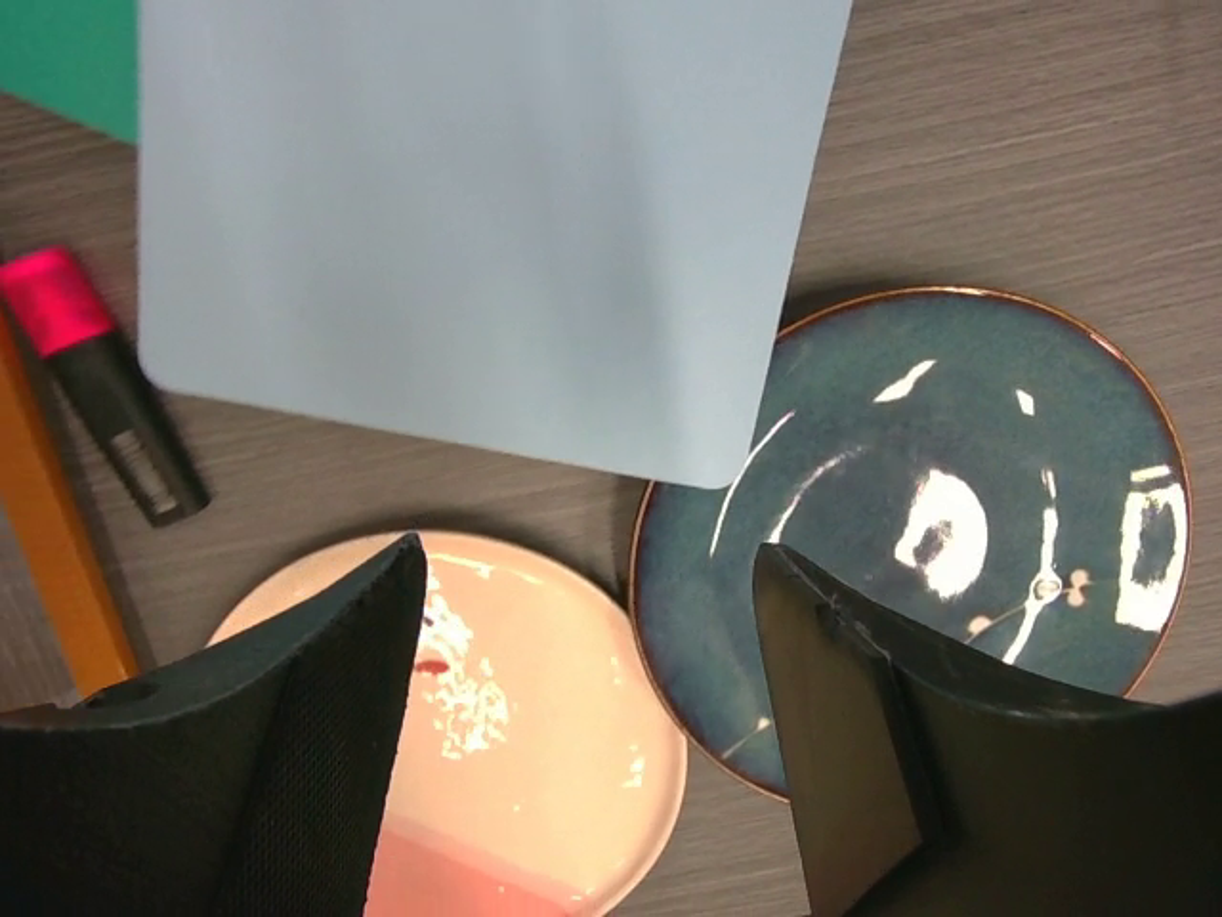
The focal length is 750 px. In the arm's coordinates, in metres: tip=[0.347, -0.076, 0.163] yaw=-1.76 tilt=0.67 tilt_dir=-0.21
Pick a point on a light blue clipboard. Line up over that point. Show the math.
Light blue clipboard: pixel (478, 213)
Spot straight below the gripper: (592, 444)
Gap right in the image ≈ -0.037 m
Gap up in the image ≈ 0.078 m
Image right, in the arm's axes = (cos(yaw), sin(yaw)) = (cos(-1.76), sin(-1.76)) = (-0.188, -0.982)
Image up, in the arm's axes = (-sin(yaw), cos(yaw)) = (0.982, -0.188)
Move = gap right · image right + gap up · image up = -0.037 · (-0.188, -0.982) + 0.078 · (0.982, -0.188) = (0.084, 0.022) m
Goal = tip + move = (0.347, -0.076) + (0.084, 0.022) = (0.431, -0.054) m
Length of the move = √(0.084² + 0.022²) = 0.087 m
Lined up before moving (within 0.02 m)? 0.087 ≥ 0.02, so no
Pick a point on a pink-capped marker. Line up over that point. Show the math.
Pink-capped marker: pixel (105, 383)
Spot straight below the gripper: (592, 444)
Gap right in the image ≈ -0.177 m
Gap up in the image ≈ 0.020 m
Image right, in the arm's axes = (cos(yaw), sin(yaw)) = (cos(-1.76), sin(-1.76)) = (-0.188, -0.982)
Image up, in the arm's axes = (-sin(yaw), cos(yaw)) = (0.982, -0.188)
Move = gap right · image right + gap up · image up = -0.177 · (-0.188, -0.982) + 0.020 · (0.982, -0.188) = (0.053, 0.170) m
Goal = tip + move = (0.347, -0.076) + (0.053, 0.170) = (0.400, 0.094) m
Length of the move = √(0.053² + 0.170²) = 0.178 m
Lined up before moving (within 0.02 m)? 0.178 ≥ 0.02, so no
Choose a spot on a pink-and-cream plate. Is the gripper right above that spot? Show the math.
Pink-and-cream plate: pixel (535, 726)
Spot straight below the gripper: (592, 444)
Gap right in the image ≈ -0.024 m
Gap up in the image ≈ -0.127 m
Image right, in the arm's axes = (cos(yaw), sin(yaw)) = (cos(-1.76), sin(-1.76)) = (-0.188, -0.982)
Image up, in the arm's axes = (-sin(yaw), cos(yaw)) = (0.982, -0.188)
Move = gap right · image right + gap up · image up = -0.024 · (-0.188, -0.982) + (-0.127) · (0.982, -0.188) = (-0.120, 0.047) m
Goal = tip + move = (0.347, -0.076) + (-0.120, 0.047) = (0.227, -0.029) m
Length of the move = √((-0.120)² + 0.047²) = 0.129 m
Lined up (within 0.02 m)? 0.129 ≥ 0.02, so no
